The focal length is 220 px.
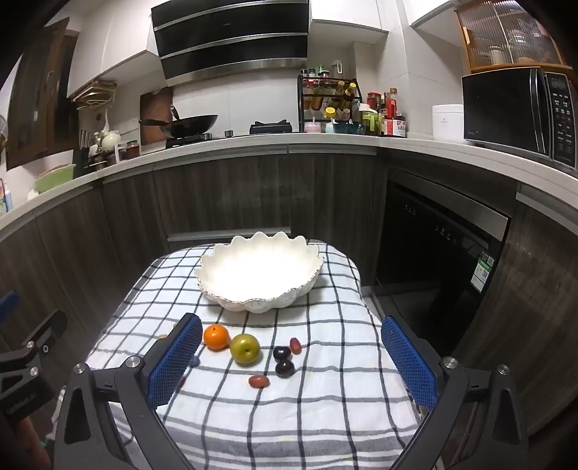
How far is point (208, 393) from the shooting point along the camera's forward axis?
0.260 m

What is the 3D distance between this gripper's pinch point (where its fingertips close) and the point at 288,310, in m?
0.315

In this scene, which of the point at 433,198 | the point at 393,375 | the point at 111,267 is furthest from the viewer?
the point at 111,267

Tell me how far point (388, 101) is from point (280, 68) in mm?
733

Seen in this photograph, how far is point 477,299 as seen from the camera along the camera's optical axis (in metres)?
0.363

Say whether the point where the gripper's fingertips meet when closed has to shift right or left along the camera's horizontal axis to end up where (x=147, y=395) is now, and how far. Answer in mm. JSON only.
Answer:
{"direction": "left", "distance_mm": 49}

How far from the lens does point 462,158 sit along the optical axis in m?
0.345

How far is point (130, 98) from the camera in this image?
1.007 metres

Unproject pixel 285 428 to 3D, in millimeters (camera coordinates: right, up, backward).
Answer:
(-8, -229, -215)

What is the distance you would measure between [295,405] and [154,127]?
5.433ft

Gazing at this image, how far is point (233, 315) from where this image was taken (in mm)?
426

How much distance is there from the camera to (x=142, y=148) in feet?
3.914

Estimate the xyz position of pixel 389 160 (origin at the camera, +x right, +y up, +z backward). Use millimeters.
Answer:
(384, 346, -769)

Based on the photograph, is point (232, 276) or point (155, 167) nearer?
point (232, 276)

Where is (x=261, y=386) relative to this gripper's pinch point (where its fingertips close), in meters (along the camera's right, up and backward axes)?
(-0.045, -0.161, -0.145)

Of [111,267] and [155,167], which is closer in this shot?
[155,167]

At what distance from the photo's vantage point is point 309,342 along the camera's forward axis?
35.1cm

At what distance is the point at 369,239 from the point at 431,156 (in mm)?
532

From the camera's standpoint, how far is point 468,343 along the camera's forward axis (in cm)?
37.5

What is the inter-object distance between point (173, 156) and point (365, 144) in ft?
2.498

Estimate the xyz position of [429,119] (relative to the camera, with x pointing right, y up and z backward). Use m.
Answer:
(0.637, 0.598, -0.754)

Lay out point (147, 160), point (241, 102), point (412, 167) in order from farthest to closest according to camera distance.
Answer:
1. point (241, 102)
2. point (147, 160)
3. point (412, 167)

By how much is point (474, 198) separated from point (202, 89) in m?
1.513

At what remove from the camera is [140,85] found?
0.972 metres

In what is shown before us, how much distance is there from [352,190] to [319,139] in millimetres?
251

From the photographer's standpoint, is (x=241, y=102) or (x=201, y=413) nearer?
(x=201, y=413)

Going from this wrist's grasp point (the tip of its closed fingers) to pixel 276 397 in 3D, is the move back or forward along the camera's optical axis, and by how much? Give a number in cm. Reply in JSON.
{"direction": "forward", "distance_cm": 13.2}
